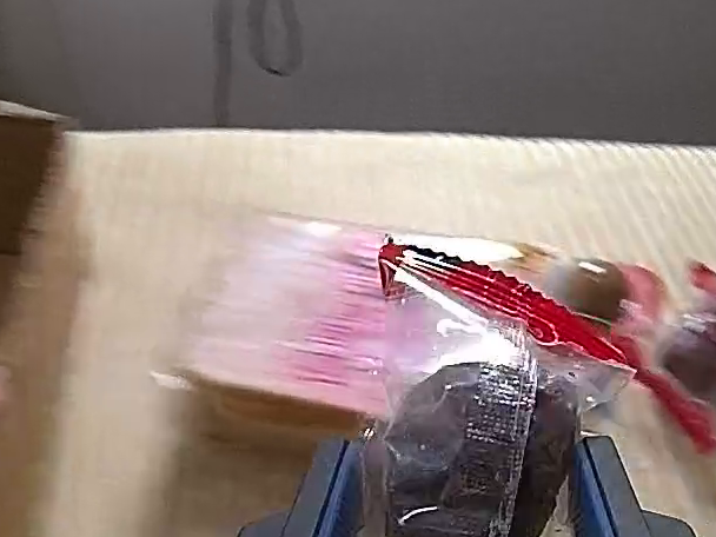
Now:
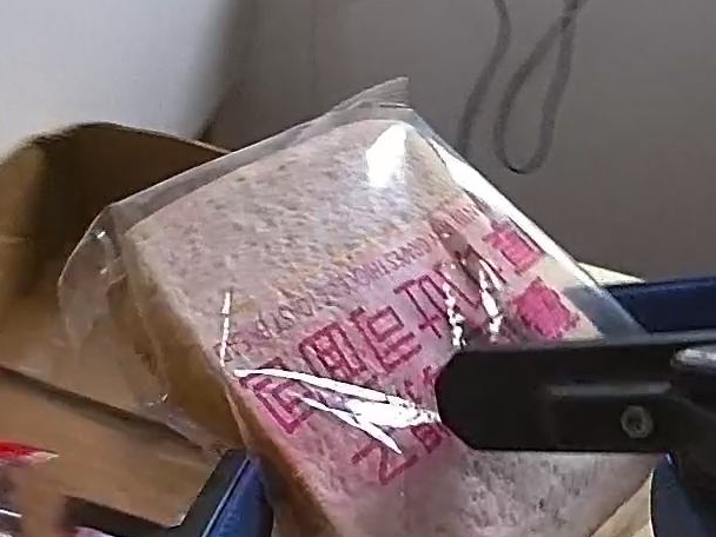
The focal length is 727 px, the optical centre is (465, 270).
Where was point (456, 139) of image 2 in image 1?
[218, 60]
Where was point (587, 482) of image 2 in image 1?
moved
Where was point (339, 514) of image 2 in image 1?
moved
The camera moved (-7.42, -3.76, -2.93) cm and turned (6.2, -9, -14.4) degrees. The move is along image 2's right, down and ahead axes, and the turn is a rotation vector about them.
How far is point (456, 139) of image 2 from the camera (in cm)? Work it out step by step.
Same point in image 1: (218, 60)
Lens distortion: too large to triangulate
Estimated depth ≈ 69.8 cm
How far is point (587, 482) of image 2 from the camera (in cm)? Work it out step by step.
Same point in image 1: it moved, so can't triangulate
Estimated depth ≈ 12.6 cm
